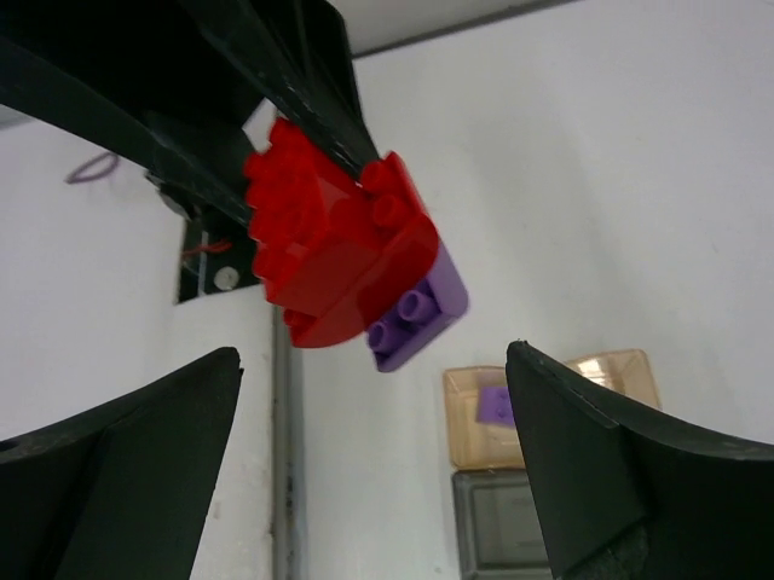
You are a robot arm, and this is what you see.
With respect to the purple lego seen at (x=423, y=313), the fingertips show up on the left side of the frame.
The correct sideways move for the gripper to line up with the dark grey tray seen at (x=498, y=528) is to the right.
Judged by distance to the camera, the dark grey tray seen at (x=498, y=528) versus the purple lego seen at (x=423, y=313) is farther.
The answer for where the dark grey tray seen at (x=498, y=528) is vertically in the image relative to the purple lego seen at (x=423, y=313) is down.
